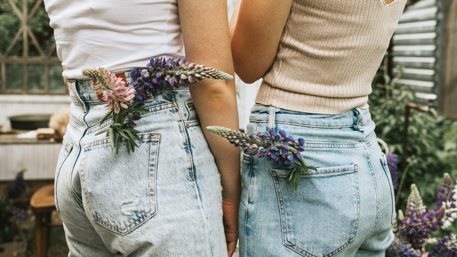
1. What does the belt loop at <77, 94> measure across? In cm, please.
1.0 cm
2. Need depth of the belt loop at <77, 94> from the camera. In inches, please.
42.0 in
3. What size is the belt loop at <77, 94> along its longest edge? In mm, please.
63 mm
